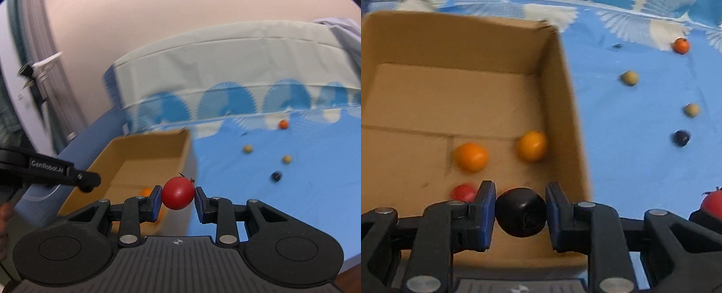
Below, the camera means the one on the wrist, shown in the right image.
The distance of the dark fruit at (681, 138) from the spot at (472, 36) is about 37.5 cm.
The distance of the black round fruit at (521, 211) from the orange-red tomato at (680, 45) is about 67.1 cm.
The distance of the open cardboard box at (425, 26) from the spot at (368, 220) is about 41.1 cm.
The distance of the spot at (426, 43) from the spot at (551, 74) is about 19.3 cm.
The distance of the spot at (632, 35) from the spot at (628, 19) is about 5.9 cm.
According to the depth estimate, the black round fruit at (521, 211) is 13.1 cm from the camera.
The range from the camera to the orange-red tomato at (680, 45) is 66.6 cm.
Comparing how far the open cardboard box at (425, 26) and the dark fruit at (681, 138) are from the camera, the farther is the dark fruit.
